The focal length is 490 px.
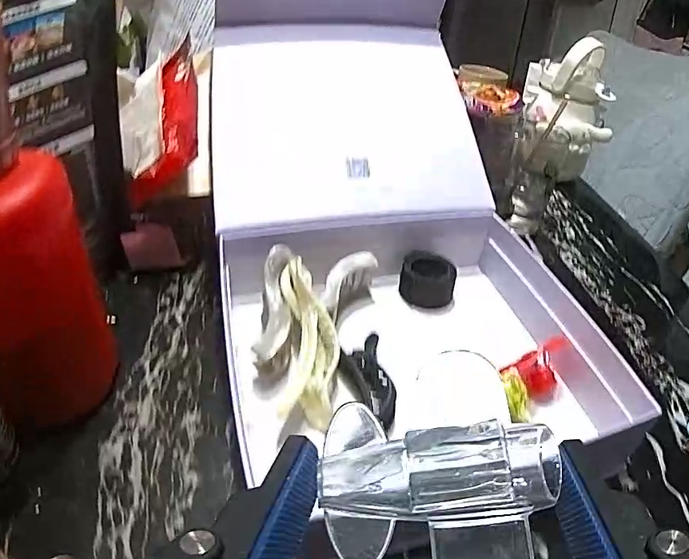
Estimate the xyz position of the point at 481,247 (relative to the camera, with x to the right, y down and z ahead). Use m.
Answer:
(0.115, -0.028, 0.404)

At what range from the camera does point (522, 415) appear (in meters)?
0.274

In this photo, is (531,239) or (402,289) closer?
(402,289)

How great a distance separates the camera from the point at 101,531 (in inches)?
8.66

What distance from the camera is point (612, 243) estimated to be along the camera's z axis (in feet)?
1.568

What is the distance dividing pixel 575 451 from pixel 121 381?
0.296 metres

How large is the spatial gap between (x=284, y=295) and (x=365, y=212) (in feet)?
0.307

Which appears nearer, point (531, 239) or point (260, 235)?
point (260, 235)

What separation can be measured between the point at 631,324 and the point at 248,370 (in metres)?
0.314

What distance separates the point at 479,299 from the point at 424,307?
0.162ft

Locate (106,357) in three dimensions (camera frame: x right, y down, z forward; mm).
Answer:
(-158, 47, 293)

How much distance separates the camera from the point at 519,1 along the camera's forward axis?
2.650m

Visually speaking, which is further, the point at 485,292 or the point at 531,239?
the point at 531,239

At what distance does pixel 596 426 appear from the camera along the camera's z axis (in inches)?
10.87

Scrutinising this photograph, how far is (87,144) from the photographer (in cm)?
31.3

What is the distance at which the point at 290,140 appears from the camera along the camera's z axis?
375 millimetres

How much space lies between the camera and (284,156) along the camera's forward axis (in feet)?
1.214
